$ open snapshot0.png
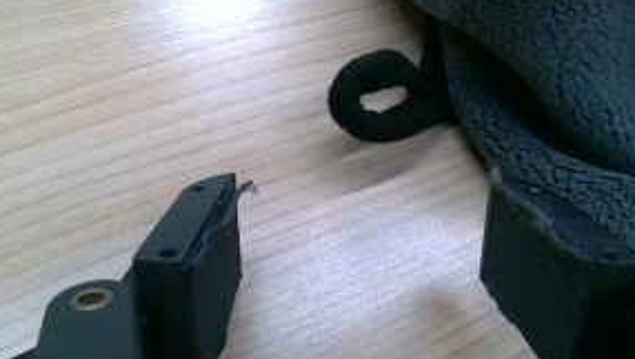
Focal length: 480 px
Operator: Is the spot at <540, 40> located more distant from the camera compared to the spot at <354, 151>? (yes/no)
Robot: No.
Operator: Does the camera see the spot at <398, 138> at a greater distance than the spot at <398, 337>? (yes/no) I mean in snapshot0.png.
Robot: Yes.
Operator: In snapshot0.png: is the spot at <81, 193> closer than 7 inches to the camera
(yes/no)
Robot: Yes.
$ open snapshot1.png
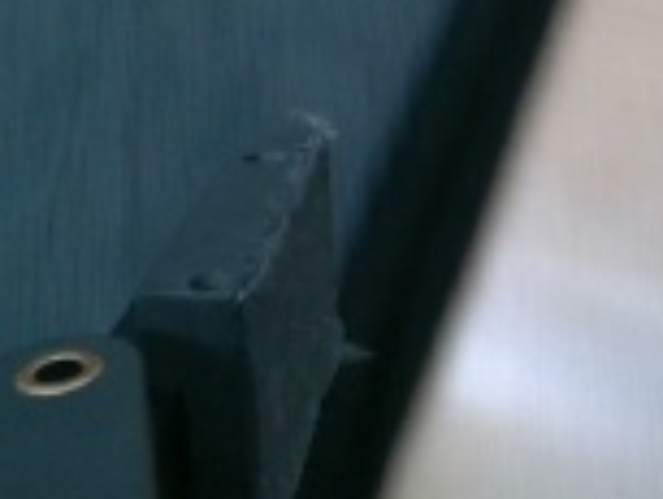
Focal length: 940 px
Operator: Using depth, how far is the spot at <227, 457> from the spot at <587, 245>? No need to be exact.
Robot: Close to 3 inches.
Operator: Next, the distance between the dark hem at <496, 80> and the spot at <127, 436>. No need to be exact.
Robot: Roughly 4 inches.
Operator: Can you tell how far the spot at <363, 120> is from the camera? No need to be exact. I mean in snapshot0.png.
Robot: About 5 inches from the camera.
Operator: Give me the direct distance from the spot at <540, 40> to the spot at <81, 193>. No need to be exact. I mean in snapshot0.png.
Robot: roughly 5 inches
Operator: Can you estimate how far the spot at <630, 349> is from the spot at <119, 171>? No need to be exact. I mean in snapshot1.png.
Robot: They're about 4 inches apart.
